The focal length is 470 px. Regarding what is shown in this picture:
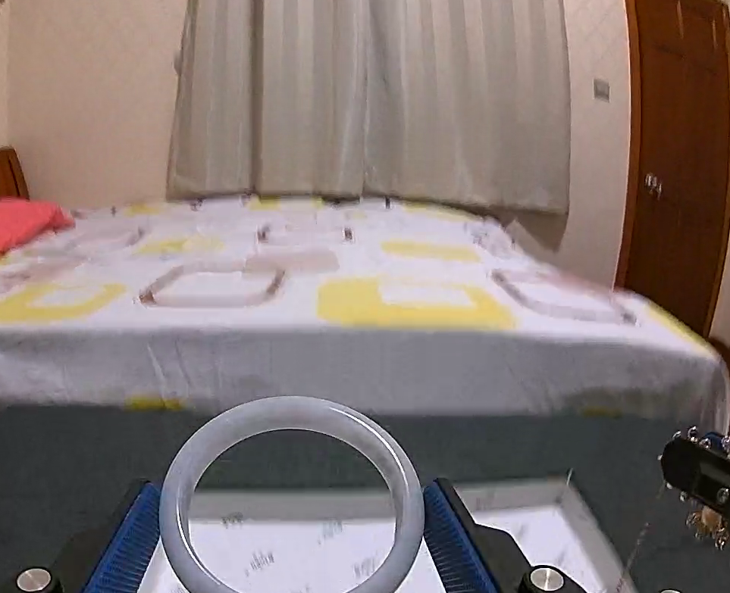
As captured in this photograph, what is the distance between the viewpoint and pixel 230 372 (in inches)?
20.52

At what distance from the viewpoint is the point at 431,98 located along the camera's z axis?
173.0cm

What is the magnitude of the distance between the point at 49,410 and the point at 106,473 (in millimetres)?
190

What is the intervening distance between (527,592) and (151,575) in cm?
28.7

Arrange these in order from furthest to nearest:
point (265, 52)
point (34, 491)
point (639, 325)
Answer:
point (265, 52) > point (639, 325) > point (34, 491)

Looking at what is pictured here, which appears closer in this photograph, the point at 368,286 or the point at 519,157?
the point at 368,286

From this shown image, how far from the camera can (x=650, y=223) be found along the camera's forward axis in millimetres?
1999

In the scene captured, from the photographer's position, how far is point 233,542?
295 mm

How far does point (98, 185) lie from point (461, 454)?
1.982m

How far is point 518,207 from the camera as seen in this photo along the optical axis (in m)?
1.893

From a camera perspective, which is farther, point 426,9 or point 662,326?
point 426,9

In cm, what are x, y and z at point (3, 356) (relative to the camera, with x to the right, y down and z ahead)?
(-49.8, 6.6, 50.5)

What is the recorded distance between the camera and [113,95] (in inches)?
67.22

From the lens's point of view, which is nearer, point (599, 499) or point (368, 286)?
point (599, 499)

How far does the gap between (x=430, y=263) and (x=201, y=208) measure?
104.5 centimetres

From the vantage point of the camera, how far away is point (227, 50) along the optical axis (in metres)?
1.648

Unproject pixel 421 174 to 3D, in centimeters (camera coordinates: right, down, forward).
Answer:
(23.0, -48.7, 181.6)

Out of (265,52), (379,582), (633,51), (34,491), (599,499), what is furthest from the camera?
(633,51)

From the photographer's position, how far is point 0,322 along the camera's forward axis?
1.754ft

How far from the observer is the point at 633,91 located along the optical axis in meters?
1.824

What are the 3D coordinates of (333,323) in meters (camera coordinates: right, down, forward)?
(-0.037, 0.031, 0.541)

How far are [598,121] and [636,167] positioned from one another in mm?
289

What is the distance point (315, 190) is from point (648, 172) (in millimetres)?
1594
